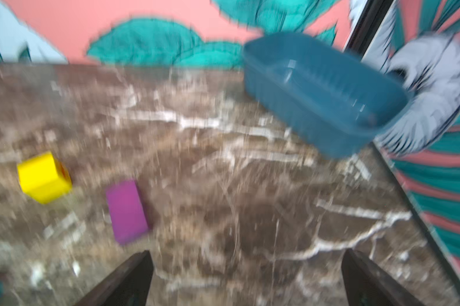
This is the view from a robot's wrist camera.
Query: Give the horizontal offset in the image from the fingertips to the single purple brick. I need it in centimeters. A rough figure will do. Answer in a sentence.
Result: I need to move sideways to line up with the single purple brick, and the move is 12 cm to the left.
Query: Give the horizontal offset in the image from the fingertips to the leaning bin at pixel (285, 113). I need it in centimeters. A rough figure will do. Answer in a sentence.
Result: I need to move sideways to line up with the leaning bin, and the move is 6 cm to the right.
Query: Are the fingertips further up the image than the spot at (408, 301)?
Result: Yes.
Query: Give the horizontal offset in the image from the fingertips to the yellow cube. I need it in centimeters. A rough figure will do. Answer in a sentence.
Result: I need to move sideways to line up with the yellow cube, and the move is 20 cm to the left.
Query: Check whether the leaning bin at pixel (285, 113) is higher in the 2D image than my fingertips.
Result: Yes.
